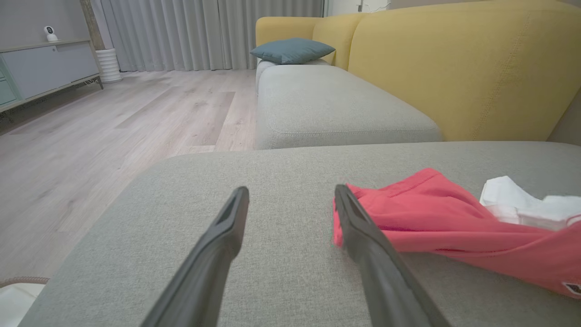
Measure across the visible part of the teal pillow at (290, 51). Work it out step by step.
Physical span ≈ 64.7 cm
Edges: (250, 53), (334, 49)
Apparent span = √((334 - 250)² + (53 - 49)²) = 84 px
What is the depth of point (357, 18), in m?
1.415
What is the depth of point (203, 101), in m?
1.971
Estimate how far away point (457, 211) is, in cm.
21.4
